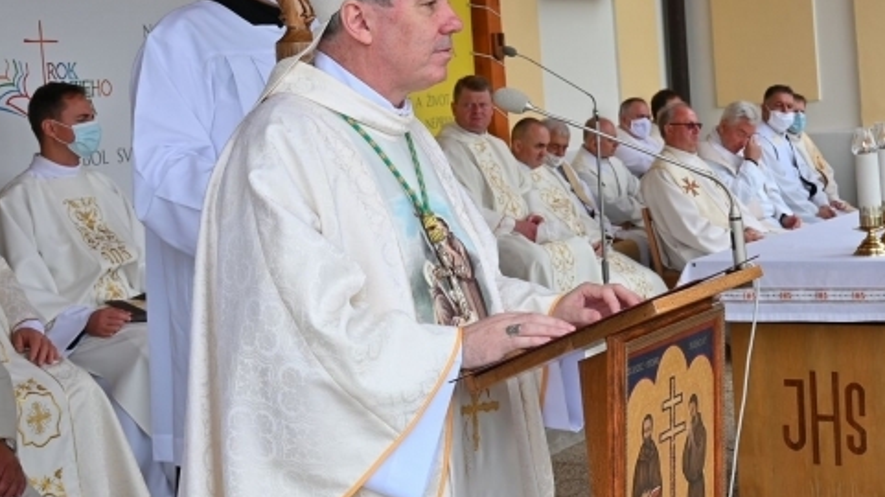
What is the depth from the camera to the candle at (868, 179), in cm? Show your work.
Edge pixels: (866, 152), (871, 209)
Physical span parallel to the image plane ≈ 19.0 cm
Span in pixels = √((871 - 866)² + (209 - 152)²) = 57 px
Focal length ≈ 1570 px
Distance from the camera = focal length · physical span / span in pixels = 1570 · 19.0 / 57 = 523.3 cm
